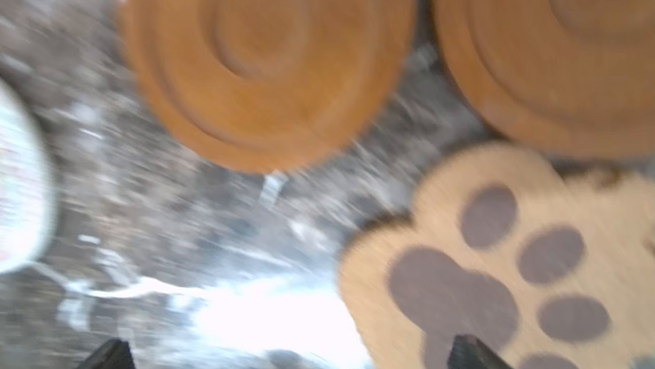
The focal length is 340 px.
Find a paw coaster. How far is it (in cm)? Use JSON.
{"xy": [523, 261], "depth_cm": 12.9}
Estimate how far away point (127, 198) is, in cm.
16.0
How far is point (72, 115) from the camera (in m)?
0.15
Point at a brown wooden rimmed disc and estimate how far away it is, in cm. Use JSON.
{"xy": [267, 14], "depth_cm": 12.1}
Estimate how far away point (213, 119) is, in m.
0.13
